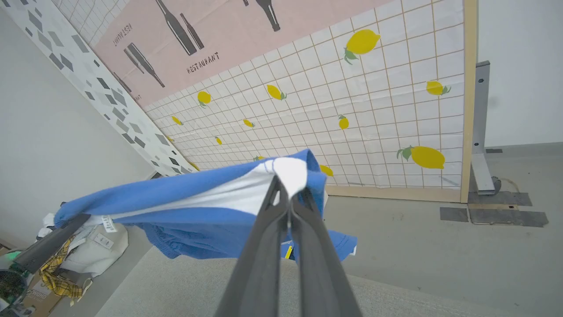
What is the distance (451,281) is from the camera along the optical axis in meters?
0.52

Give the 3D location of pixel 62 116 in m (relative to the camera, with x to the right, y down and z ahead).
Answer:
(-1.531, -0.285, 1.453)

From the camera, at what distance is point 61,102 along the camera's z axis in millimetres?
1436

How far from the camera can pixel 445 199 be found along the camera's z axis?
666 mm

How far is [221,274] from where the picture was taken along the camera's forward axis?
1.386ft

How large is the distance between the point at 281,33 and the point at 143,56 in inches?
23.07

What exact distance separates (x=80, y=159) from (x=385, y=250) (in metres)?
2.03

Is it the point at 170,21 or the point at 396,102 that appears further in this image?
the point at 170,21

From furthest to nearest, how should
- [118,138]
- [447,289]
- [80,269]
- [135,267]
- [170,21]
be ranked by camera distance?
[118,138] → [80,269] → [170,21] → [135,267] → [447,289]

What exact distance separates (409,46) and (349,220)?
1.881 ft

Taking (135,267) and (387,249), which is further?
(387,249)

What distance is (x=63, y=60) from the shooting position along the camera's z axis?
107.8cm

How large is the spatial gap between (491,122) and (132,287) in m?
1.06

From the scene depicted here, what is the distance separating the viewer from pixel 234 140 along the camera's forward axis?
92.7 cm

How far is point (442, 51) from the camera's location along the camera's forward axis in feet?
1.40

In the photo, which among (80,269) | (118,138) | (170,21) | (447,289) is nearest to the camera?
(447,289)

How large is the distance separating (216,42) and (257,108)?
0.23 metres

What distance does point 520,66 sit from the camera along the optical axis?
499mm

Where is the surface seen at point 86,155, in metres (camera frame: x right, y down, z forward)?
(-1.466, -0.013, 1.583)

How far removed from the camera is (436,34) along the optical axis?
16.23 inches

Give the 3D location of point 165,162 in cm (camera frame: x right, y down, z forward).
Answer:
(-75.6, 3.2, 139.9)

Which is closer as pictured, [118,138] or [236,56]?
[236,56]

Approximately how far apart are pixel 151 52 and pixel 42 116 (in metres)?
1.29
